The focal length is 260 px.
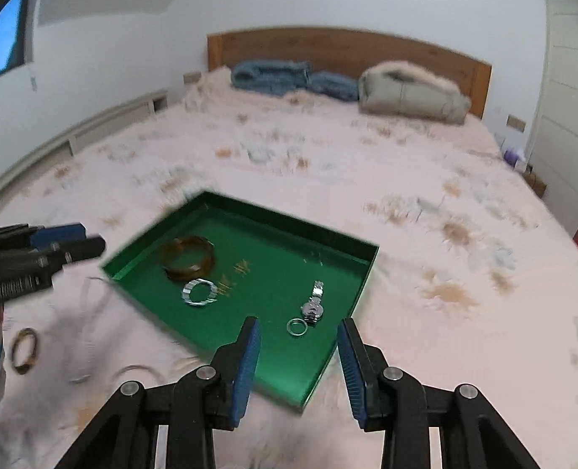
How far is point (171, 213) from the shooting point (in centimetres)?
37.2

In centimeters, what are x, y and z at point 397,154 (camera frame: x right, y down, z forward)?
(30.8, -23.7, 67.7)

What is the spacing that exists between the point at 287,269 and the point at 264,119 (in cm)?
79.3

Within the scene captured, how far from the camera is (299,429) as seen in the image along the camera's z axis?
0.172 metres

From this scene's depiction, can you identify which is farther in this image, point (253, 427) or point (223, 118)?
point (223, 118)

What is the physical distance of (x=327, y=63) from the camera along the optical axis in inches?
52.55

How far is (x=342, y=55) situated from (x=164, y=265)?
1568 mm

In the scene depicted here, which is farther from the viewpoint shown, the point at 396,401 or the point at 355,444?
the point at 355,444

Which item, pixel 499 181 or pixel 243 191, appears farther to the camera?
pixel 499 181

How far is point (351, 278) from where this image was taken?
0.311m

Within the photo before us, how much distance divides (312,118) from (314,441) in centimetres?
100.0

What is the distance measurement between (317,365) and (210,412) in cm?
18.7

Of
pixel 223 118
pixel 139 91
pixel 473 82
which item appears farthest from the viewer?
pixel 139 91

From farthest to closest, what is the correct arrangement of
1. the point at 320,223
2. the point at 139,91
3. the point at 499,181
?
the point at 139,91, the point at 499,181, the point at 320,223

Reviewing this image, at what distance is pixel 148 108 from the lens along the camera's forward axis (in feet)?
5.375

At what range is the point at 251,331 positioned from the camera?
0.337 ft

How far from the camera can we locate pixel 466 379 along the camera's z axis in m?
0.188

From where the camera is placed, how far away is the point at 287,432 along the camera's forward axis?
17.0 cm

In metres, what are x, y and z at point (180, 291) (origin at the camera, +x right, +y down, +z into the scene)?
(-0.133, 0.067, 0.292)

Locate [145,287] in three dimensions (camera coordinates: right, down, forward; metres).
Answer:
(-0.186, 0.065, 0.294)

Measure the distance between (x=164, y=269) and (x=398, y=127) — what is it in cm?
99.5

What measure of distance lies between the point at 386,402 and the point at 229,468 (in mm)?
178

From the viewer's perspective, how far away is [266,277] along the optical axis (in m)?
0.313
